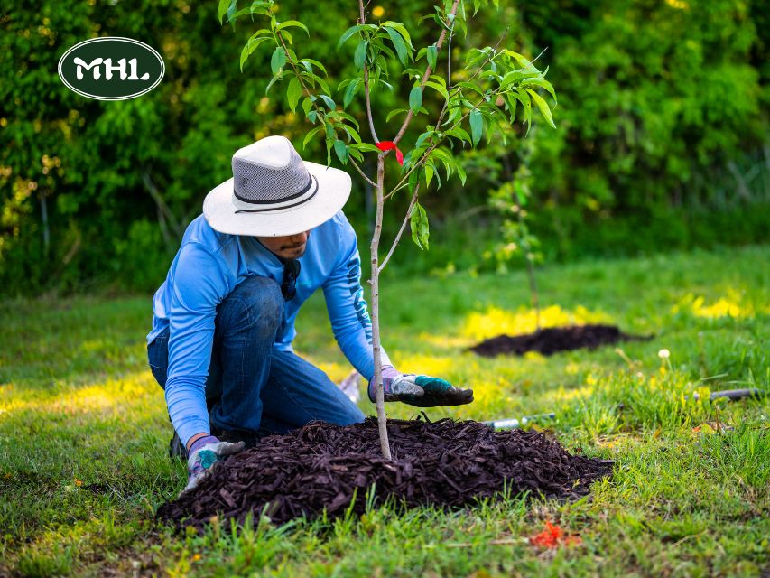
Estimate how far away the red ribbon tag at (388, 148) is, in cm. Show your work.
Opposite edges: (375, 143), (403, 163)
Real size ≈ 11.1 cm
Size in pixels = √((403 - 375)² + (163 - 143)²) = 34 px
Focal length ≈ 770 px
Distance = focal length · real size / size in pixels = 770 · 11.1 / 34 = 251.4 cm
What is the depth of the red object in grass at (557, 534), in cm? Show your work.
Opposite edges: (544, 523), (581, 543)
Real size ≈ 12.7 cm
Size in pixels = √((581 - 544)² + (543 - 523)²) = 42 px
Distance = focal length · real size / size in pixels = 770 · 12.7 / 42 = 232.8 cm
